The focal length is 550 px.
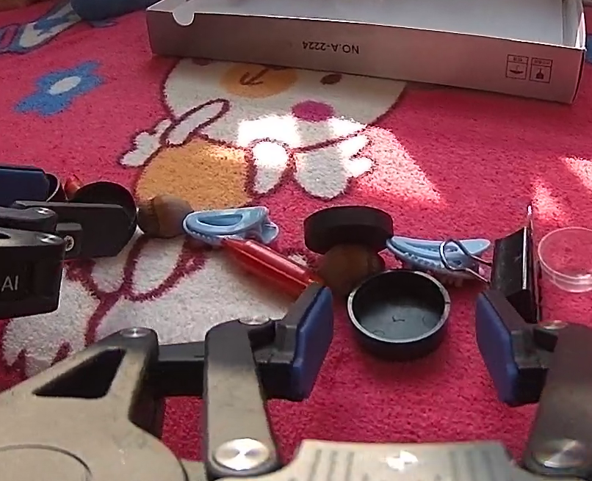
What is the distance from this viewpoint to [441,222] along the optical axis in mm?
224

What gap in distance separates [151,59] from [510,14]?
28.9cm

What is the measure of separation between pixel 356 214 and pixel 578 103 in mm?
181

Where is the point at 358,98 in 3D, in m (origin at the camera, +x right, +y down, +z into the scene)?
(0.035, -0.081, 0.306)

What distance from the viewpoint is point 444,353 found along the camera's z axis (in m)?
0.173

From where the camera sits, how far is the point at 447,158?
0.839ft

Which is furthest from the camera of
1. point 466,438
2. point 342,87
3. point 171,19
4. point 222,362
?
point 171,19

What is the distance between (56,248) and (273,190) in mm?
132

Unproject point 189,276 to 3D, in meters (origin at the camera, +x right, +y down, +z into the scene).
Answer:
(-0.042, 0.014, 0.212)

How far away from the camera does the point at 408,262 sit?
0.194 meters

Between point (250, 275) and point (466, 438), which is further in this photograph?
point (250, 275)

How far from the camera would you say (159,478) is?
0.189ft

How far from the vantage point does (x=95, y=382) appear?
0.280 ft

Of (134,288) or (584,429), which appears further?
(134,288)

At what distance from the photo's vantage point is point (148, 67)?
0.377 metres

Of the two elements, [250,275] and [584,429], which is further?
[250,275]

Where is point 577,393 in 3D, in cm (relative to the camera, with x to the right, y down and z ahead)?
(3.9, 2.3, 6.9)

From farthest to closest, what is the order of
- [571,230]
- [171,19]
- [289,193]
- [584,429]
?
1. [171,19]
2. [289,193]
3. [571,230]
4. [584,429]

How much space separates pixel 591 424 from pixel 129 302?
0.177 m

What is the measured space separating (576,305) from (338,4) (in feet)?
1.167

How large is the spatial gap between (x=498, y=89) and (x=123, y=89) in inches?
9.68

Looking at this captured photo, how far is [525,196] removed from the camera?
22.9 centimetres

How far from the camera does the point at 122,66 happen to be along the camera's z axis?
0.381 metres
